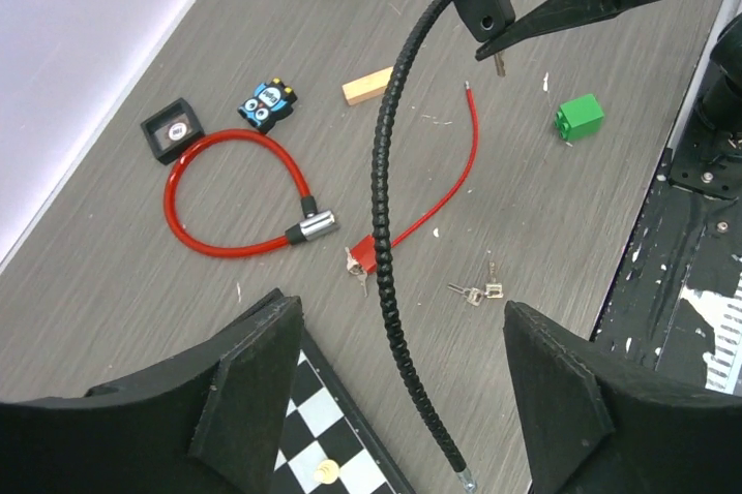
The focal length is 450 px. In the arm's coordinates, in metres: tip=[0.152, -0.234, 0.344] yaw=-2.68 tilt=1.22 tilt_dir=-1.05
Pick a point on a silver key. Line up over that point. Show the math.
Silver key: pixel (472, 294)
Spot straight below the gripper: (461, 376)
Gap right in the image ≈ 0.016 m
Gap up in the image ≈ 0.084 m
Image right, in the arm's axes = (cos(yaw), sin(yaw)) = (cos(-2.68), sin(-2.68)) = (-0.895, -0.445)
Image up, in the arm's axes = (-sin(yaw), cos(yaw)) = (0.445, -0.895)
Move = gap right × image right + gap up × image up = 0.016 × (-0.895, -0.445) + 0.084 × (0.445, -0.895) = (0.023, -0.082) m
Goal = tip + move = (0.152, -0.234) + (0.023, -0.082) = (0.175, -0.316) m
Distance to move = √(0.023² + (-0.082)²) = 0.085 m
Lined up before moving (within 0.02 m)? 0.085 ≥ 0.02, so no
